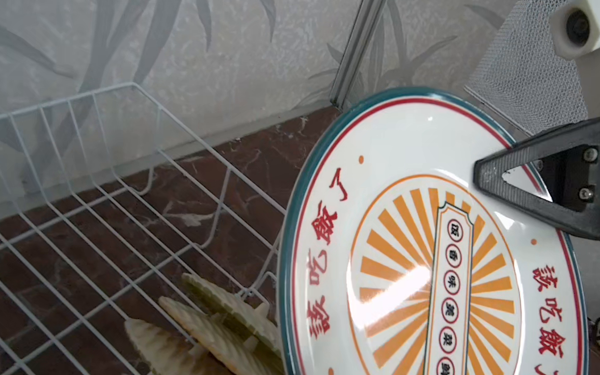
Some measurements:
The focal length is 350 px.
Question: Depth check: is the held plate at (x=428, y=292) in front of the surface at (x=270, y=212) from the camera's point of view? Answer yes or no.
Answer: Yes.

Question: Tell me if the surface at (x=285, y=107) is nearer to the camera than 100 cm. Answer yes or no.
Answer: Yes.

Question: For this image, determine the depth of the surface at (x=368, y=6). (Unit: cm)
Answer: 73.9 cm.

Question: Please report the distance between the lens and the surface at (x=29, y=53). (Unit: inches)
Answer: 15.4 in.

